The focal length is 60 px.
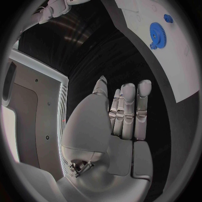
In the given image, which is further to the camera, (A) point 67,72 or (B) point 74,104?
(A) point 67,72

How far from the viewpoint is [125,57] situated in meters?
0.475

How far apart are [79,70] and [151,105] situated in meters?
1.148

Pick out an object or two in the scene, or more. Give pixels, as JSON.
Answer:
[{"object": "gear", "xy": [158, 34]}]

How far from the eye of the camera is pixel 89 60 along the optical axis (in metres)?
0.843

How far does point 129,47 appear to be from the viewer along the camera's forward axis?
1.474ft

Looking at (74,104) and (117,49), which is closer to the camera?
(117,49)

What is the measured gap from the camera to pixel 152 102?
1.063 feet

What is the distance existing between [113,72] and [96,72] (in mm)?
244

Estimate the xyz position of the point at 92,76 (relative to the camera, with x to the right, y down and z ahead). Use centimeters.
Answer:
(-12.2, -26.2, 72.8)

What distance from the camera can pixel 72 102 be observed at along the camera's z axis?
99.3 cm

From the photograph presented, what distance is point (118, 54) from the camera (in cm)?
52.5

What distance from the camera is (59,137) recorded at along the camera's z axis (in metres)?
0.909

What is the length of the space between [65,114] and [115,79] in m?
1.190

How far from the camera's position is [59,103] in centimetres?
104.6

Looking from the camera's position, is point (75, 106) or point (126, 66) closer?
point (126, 66)

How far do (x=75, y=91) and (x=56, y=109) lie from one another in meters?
0.588

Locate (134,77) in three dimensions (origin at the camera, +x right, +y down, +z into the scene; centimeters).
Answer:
(26.2, -15.3, 41.2)
